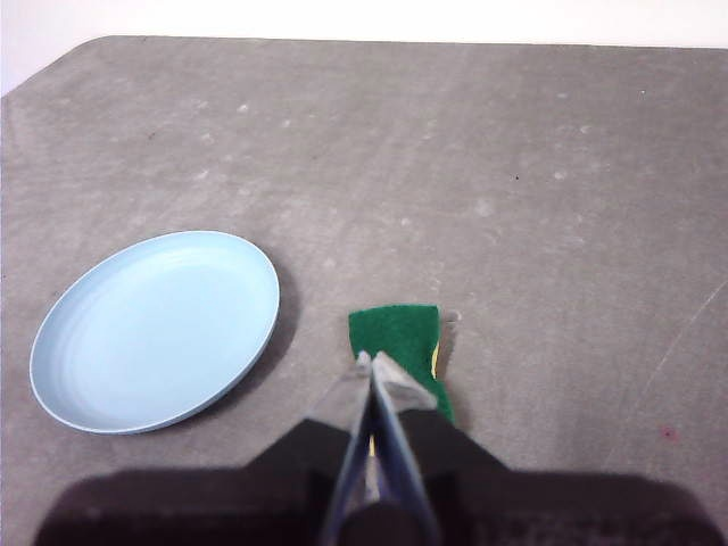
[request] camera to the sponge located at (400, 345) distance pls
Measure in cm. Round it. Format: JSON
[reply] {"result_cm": 36}
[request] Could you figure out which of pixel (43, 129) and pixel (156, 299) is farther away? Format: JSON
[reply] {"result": "pixel (43, 129)"}
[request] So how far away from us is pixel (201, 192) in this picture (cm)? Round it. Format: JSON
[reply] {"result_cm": 57}
